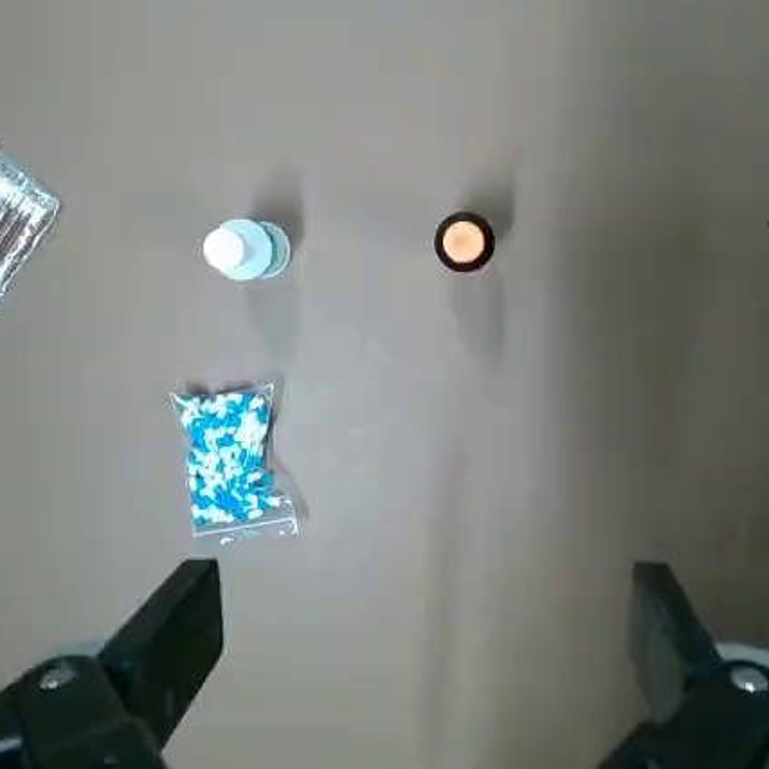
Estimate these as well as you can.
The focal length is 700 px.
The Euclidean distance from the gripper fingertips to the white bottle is 401 millimeters.
